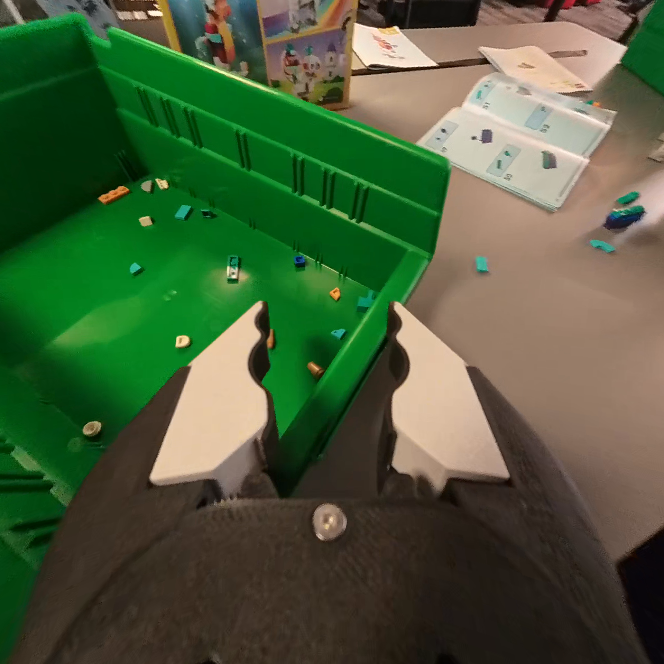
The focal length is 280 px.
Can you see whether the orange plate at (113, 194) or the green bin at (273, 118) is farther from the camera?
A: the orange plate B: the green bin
A
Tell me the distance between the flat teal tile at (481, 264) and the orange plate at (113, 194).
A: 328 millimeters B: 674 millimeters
A
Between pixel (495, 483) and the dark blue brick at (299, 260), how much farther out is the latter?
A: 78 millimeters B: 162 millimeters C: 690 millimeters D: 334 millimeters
B
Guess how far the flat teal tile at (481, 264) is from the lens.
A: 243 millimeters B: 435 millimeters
A
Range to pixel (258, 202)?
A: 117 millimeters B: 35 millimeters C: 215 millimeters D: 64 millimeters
C
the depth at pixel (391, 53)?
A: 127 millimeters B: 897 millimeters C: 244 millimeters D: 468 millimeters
D
